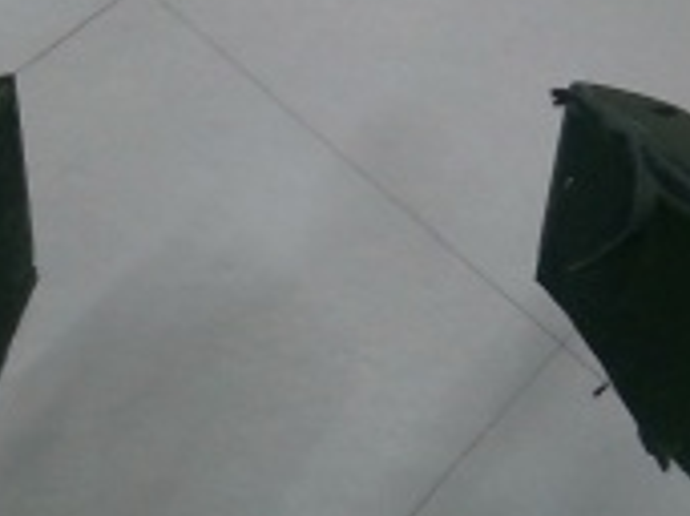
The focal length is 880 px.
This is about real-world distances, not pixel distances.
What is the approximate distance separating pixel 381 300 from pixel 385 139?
0.028 m

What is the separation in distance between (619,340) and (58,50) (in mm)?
100

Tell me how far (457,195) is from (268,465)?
53 mm

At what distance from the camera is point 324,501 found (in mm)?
121

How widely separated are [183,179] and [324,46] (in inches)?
1.40

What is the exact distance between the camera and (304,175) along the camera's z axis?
5.54 inches

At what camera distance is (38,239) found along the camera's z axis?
0.130m

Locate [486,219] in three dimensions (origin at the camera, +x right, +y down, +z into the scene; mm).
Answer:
(22, -6, 142)

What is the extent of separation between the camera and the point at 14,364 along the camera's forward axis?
0.122 m

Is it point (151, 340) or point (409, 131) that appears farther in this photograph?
point (409, 131)

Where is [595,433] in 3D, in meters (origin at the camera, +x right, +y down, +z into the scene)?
(0.035, 0.025, 0.131)

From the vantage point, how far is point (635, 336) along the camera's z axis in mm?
96

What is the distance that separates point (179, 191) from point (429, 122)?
0.043m

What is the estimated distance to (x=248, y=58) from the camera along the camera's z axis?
0.486 feet

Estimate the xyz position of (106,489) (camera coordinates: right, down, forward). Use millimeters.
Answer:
(-33, 32, 117)

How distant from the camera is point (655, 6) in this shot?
6.47 inches

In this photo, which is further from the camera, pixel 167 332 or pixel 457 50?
pixel 457 50

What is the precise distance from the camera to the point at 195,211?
0.444 ft

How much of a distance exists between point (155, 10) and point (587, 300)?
89mm

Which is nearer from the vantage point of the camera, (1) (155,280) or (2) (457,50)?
(1) (155,280)

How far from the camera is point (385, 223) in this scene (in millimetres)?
139
